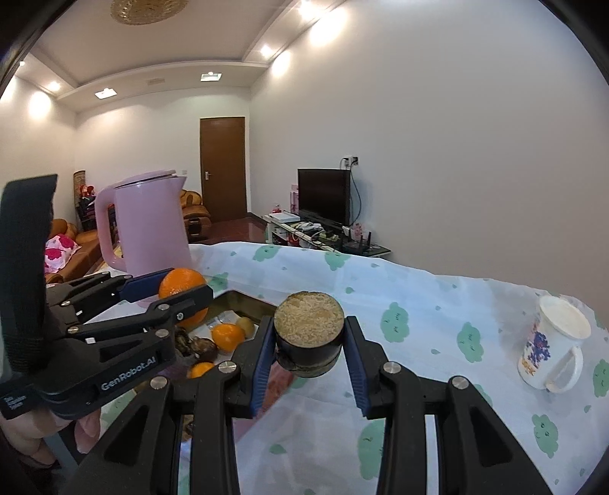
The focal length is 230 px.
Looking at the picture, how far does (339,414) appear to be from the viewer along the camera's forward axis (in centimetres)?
19.1

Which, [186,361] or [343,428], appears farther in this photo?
[186,361]

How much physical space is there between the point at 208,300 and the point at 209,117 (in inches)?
181.60

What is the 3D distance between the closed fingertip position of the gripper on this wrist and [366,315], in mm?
225

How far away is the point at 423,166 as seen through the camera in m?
1.208

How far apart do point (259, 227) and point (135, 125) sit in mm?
3153

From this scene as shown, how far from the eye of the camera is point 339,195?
5.797 feet

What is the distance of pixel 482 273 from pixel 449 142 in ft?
2.447

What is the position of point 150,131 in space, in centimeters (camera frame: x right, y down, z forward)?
(-284.7, -236.7, 299.6)

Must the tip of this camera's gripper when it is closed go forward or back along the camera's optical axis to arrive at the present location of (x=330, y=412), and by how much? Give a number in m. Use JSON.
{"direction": "forward", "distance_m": 0.065}

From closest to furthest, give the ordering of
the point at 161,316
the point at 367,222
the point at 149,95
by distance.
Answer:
the point at 161,316
the point at 367,222
the point at 149,95

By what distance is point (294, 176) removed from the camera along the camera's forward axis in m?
2.626

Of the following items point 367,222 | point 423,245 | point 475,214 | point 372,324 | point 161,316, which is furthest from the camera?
point 367,222

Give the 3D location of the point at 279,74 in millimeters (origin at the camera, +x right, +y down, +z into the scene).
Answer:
(-394, -2625, 2475)

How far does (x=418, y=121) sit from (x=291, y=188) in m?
1.784

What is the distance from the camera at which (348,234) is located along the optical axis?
165.9 centimetres

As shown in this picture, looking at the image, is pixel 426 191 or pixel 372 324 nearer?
pixel 372 324

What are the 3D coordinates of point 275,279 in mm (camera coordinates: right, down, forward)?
(-57, 29, 402)

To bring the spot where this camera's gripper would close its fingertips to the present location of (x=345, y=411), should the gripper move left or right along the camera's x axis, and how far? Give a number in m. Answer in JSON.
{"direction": "right", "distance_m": 0.036}

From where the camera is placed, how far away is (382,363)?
77 millimetres

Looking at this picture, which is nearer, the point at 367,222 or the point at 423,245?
the point at 423,245

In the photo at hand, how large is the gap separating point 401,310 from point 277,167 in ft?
10.076

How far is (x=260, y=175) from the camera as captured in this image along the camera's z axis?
359.8 cm

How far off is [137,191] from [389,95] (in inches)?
65.03

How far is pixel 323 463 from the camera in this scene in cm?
14.1

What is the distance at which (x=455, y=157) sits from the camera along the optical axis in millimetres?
1005

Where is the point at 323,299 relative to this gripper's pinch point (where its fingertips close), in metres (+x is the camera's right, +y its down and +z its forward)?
(0.007, -0.017, -0.008)
